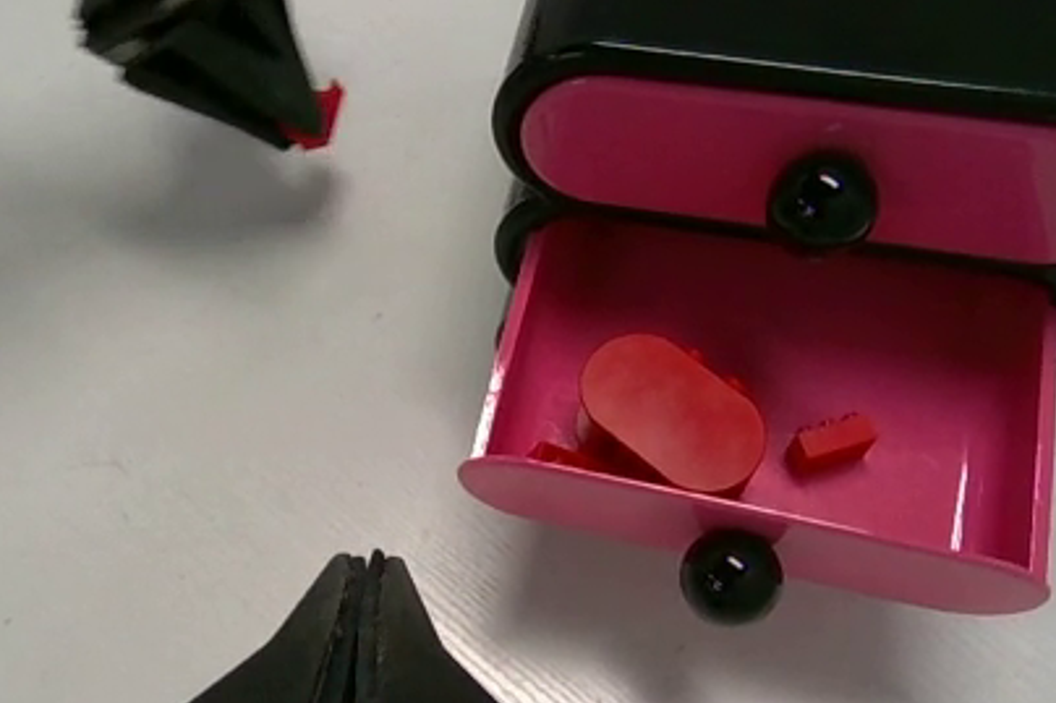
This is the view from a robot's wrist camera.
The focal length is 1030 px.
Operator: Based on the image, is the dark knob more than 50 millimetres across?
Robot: nope
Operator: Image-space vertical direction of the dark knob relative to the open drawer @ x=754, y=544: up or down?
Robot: up
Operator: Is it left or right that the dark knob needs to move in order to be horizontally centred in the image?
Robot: left
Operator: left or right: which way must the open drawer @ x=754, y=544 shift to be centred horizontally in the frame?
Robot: left
